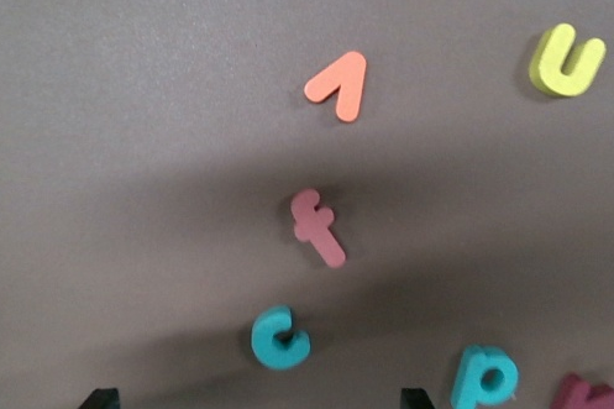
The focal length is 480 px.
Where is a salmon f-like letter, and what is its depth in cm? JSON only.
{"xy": [320, 227], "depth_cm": 18.8}
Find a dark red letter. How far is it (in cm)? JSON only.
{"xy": [586, 402], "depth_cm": 21.4}
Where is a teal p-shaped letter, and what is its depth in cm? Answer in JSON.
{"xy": [483, 378], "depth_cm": 21.3}
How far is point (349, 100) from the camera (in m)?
0.180
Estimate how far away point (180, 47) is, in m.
0.179
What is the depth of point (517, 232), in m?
0.202
